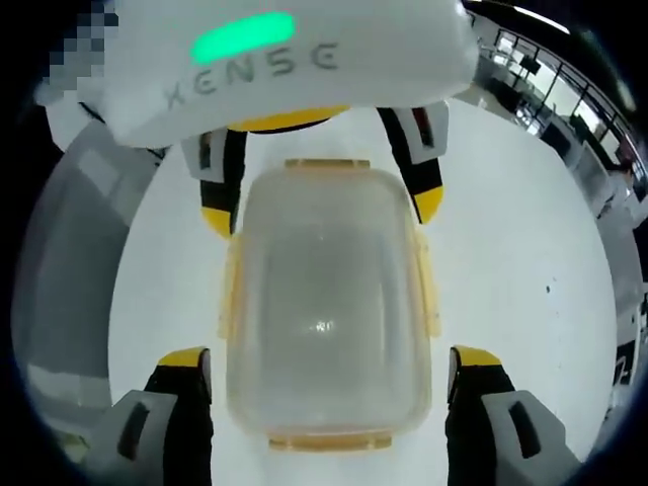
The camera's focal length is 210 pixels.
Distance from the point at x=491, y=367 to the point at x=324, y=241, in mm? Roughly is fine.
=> About 159 mm.
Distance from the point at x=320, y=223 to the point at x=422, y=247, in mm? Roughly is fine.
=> About 104 mm.
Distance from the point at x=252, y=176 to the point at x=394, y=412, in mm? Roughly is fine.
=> About 284 mm.
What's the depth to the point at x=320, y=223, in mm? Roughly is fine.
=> About 198 mm.
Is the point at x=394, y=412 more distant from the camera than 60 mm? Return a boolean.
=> True
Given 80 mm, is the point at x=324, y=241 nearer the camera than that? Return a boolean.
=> False
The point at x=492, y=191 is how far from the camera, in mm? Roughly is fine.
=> About 242 mm.
